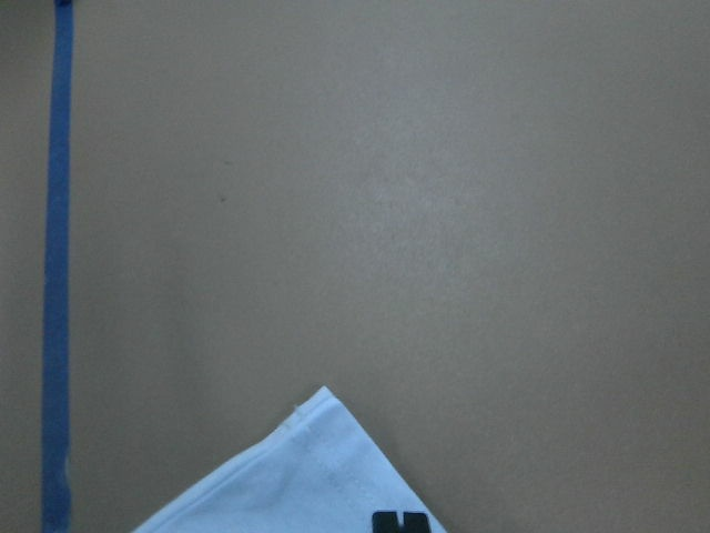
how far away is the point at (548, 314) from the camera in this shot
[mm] It's about 215 mm away.
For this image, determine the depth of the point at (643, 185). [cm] 24.6 cm or so.
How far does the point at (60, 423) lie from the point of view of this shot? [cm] The camera is 19.3 cm from the point at (60, 423).
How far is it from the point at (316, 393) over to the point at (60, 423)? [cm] About 9.7 cm apart.
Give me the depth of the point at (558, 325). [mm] The depth is 213 mm.
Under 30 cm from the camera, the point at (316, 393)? yep
